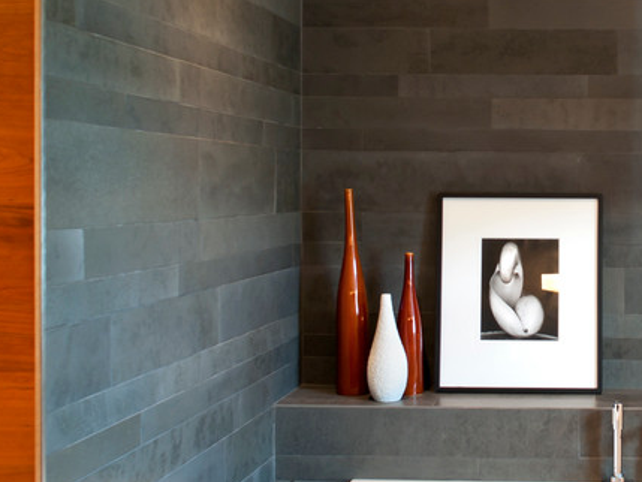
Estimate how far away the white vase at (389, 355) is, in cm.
414.8
